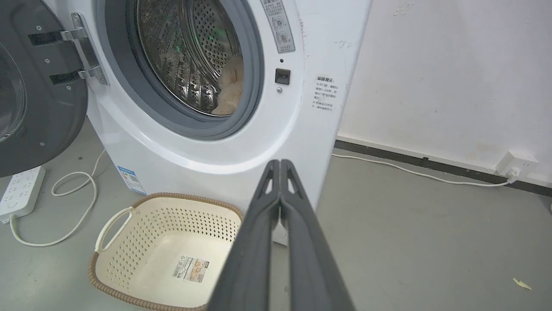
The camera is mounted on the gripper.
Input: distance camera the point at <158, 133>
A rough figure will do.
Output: 50 cm
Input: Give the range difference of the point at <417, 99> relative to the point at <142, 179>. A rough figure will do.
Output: 11 cm
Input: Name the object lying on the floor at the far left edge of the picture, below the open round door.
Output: A white power strip
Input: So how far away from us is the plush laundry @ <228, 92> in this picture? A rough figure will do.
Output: 62 cm
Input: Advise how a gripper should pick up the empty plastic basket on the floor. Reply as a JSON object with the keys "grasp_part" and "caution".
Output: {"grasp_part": "the rim or the raised handle", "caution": "grip firmly but gently so the plastic doesn't bend, and keep clear of the nearby white cable"}
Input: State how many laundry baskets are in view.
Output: There is one laundry basket in view.
